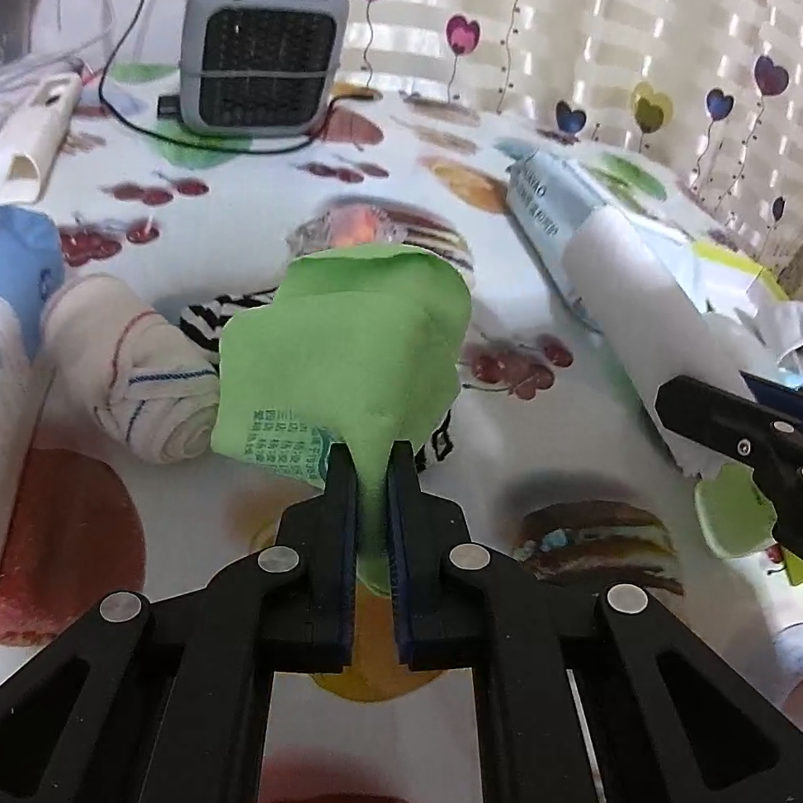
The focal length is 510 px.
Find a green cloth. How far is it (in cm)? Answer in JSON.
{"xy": [354, 348], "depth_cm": 12.4}
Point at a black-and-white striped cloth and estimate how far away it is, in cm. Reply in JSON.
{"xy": [202, 322], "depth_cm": 20.8}
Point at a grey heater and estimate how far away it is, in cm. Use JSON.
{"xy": [262, 31], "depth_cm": 30.5}
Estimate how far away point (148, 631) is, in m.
0.062
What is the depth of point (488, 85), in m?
0.582
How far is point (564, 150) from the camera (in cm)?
52.7
